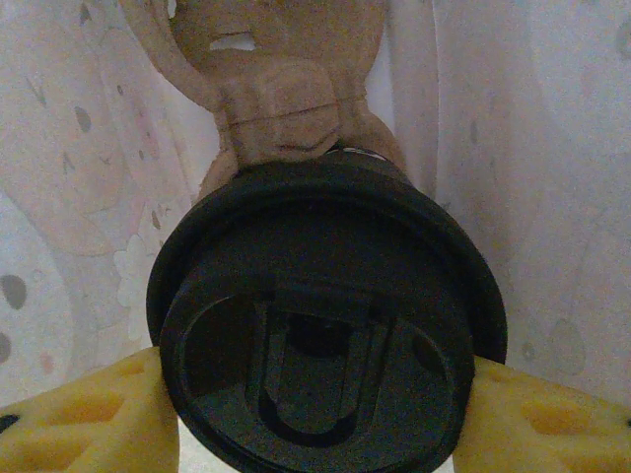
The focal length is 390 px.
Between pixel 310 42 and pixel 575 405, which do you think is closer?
pixel 575 405

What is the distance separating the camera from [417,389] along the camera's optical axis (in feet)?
0.27

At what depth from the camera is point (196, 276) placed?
3.07 inches

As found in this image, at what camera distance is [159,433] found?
81mm

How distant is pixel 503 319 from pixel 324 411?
0.05 m

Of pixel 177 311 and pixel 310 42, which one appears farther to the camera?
pixel 310 42

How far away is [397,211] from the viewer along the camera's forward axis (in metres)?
0.09

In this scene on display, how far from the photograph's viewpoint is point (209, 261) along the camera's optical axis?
3.14 inches

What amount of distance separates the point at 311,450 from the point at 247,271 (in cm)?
4.7

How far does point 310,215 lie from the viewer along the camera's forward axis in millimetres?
87

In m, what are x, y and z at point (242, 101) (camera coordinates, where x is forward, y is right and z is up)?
(0.115, -0.021, 0.040)

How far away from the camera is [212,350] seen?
3.21 inches

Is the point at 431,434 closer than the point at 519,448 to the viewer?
No

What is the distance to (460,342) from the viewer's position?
0.250 ft

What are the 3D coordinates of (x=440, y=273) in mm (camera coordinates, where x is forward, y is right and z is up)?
(84, 28, -8)

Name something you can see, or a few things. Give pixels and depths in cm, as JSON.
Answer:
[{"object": "coffee cup", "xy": [325, 326], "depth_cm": 7.9}]

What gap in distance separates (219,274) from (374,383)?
0.04m

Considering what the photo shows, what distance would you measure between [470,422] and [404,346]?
0.081 feet
